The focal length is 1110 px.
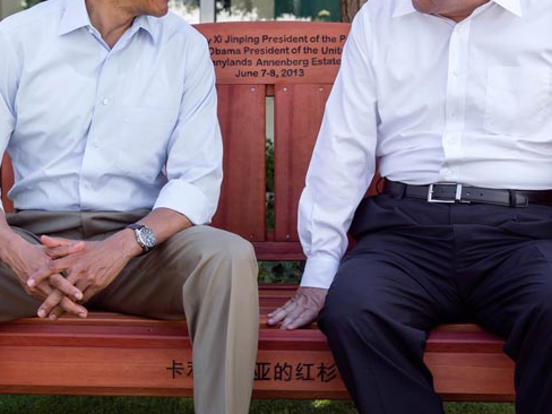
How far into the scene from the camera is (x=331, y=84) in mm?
3365

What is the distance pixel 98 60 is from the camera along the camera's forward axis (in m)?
2.90

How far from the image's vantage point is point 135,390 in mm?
2630

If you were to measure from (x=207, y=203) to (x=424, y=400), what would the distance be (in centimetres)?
73

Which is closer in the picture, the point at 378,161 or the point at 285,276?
the point at 378,161

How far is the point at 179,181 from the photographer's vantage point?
2810 millimetres

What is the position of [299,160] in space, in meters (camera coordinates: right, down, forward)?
(0.07, -0.14, 3.37)

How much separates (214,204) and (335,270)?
0.35m

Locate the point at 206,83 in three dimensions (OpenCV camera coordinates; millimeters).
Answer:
(-186, -331, 2955)

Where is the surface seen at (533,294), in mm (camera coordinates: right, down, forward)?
(576, 196, 2526)

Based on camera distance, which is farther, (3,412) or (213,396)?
(3,412)

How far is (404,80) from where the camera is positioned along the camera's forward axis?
9.43 ft

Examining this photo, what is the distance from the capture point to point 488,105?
2823 mm

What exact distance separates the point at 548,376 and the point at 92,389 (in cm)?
104

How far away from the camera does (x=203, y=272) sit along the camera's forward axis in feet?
8.27

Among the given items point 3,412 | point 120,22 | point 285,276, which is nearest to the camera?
point 120,22

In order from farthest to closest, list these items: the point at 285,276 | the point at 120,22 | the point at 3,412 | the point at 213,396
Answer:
the point at 285,276
the point at 3,412
the point at 120,22
the point at 213,396

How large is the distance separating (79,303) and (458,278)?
3.01 feet

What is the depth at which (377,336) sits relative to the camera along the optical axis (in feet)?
8.31

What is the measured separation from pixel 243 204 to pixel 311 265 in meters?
0.56

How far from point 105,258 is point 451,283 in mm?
846

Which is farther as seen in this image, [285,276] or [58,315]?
[285,276]

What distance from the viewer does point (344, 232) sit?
290cm
